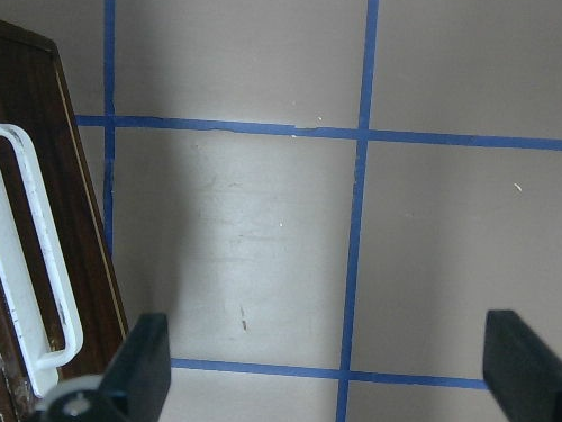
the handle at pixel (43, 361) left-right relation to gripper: left
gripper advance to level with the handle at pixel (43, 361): 17.1 centimeters
